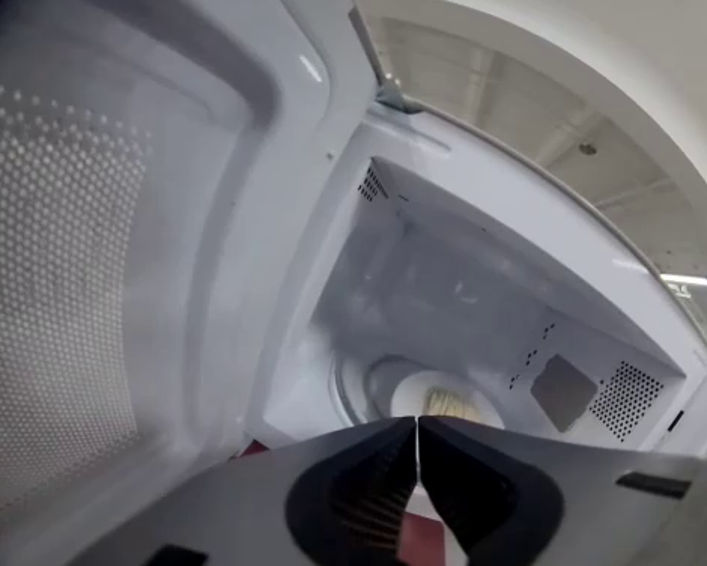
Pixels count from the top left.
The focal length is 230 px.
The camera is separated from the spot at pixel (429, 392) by 212 millimeters.
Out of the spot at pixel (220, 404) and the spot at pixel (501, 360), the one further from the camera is the spot at pixel (501, 360).
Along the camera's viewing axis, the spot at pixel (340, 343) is 259 millimeters out.
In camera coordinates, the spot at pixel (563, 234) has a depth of 75 millimeters.
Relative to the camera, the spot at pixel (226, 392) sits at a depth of 105 millimeters.
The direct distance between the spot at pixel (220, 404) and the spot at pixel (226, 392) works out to 8 millimeters.
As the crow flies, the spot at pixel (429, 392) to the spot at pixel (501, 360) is 200 millimeters.
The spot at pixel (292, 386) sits 168 millimeters from the camera.
